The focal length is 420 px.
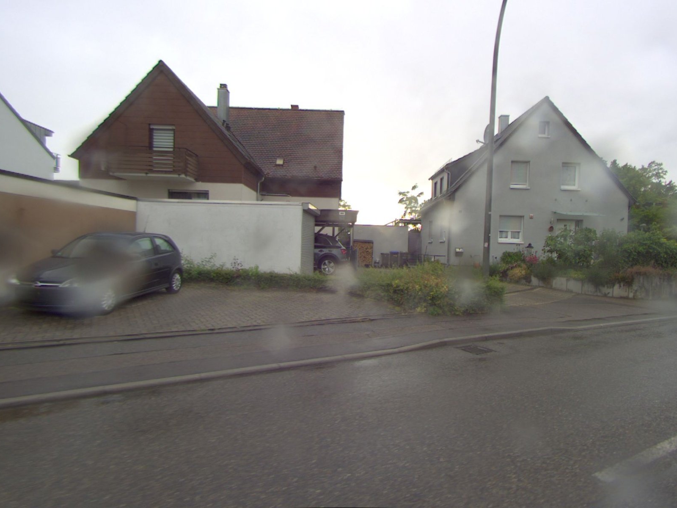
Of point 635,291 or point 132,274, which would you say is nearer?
point 132,274

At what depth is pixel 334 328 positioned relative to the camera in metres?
7.20

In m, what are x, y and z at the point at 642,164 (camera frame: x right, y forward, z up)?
(30.71, 41.58, 8.74)

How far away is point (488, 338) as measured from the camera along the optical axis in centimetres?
742

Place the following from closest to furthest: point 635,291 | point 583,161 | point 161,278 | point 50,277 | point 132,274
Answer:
1. point 50,277
2. point 132,274
3. point 161,278
4. point 635,291
5. point 583,161

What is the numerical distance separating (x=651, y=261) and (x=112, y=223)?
751 inches

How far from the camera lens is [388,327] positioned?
7.63m

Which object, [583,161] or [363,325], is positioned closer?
[363,325]

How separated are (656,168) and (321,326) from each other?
46510mm

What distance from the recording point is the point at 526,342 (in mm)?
7085

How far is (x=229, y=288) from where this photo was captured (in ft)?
35.8

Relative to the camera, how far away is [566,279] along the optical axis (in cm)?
1570

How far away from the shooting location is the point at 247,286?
11.7 metres

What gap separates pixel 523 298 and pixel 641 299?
4.41m

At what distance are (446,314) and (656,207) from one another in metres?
39.4

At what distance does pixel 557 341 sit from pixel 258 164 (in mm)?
19268

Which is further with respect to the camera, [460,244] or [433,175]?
[433,175]

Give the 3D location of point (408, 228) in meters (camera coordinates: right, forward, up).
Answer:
(5.37, 32.06, 1.85)

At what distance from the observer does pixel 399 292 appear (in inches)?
387

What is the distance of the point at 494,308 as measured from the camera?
1006 centimetres

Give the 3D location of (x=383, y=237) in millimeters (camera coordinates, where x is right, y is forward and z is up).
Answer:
(2993, 27316, 1060)

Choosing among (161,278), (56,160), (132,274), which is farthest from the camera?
(56,160)

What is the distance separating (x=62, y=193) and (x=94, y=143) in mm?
10033
